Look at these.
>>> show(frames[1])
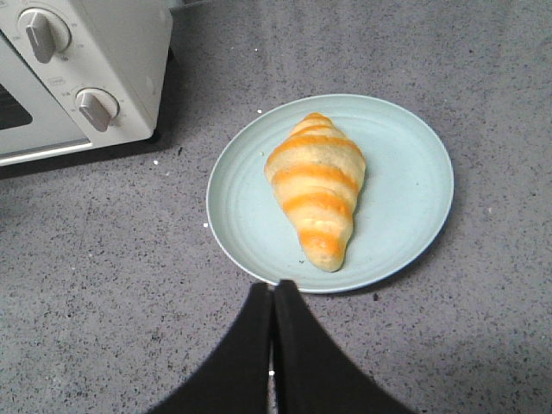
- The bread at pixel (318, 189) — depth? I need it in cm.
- ~32.4 centimetres
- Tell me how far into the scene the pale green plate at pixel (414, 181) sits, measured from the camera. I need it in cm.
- ~35.5 centimetres
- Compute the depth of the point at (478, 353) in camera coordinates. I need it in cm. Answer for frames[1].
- ~27.3 centimetres
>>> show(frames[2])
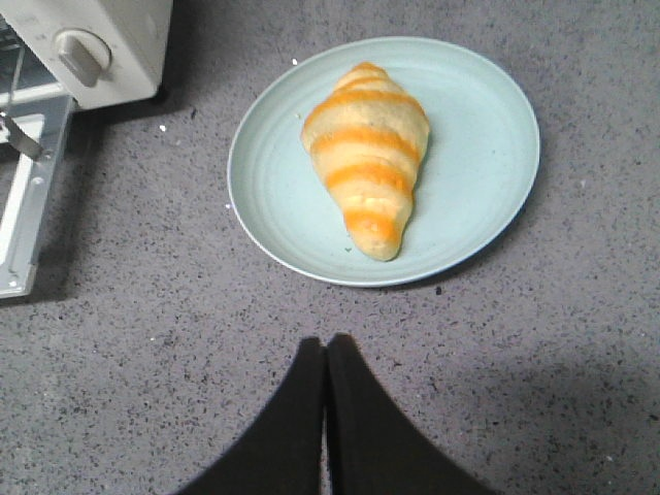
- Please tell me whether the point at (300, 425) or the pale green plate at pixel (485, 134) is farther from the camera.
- The pale green plate at pixel (485, 134)
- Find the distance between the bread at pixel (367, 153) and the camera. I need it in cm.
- ~30.7 centimetres
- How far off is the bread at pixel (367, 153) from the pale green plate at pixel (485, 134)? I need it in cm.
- ~9.0 centimetres
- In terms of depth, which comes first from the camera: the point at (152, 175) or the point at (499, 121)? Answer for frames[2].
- The point at (499, 121)
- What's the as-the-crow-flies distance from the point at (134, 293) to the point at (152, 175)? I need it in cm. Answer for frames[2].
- ~9.9 centimetres
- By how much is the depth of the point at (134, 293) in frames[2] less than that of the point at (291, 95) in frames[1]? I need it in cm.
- 12.0 centimetres
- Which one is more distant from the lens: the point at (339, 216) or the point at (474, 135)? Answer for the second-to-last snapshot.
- The point at (474, 135)
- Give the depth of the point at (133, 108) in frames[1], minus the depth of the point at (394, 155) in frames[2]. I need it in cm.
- 8.0 centimetres
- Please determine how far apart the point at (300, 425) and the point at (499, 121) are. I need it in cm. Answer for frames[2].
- ~30.5 centimetres
